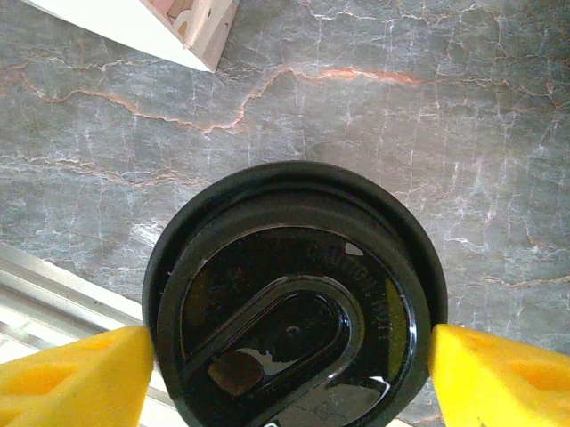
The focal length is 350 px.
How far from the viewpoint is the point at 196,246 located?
8.5cm

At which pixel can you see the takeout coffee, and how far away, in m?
[294, 311], 0.090 m

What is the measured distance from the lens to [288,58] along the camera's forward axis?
0.631ft

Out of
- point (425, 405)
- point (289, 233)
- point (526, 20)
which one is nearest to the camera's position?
point (289, 233)

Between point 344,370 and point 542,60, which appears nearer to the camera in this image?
point 344,370

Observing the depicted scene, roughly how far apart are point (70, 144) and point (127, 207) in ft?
0.16

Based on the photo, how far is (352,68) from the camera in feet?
0.63

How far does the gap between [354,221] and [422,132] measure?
0.14 meters

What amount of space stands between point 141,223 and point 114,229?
17 mm

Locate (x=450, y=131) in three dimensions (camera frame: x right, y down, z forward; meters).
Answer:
(0.092, -0.045, 0.197)

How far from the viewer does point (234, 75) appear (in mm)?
194

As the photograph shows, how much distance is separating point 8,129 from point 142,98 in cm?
8.3

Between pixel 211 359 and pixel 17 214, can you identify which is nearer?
pixel 211 359

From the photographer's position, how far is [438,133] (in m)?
0.20

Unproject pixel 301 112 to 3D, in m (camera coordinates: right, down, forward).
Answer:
(0.007, -0.056, 0.197)

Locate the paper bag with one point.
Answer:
(134, 21)

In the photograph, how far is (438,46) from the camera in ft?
0.62

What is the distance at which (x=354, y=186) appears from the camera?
0.10 metres

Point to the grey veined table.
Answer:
(427, 107)

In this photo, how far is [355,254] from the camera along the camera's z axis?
86 mm
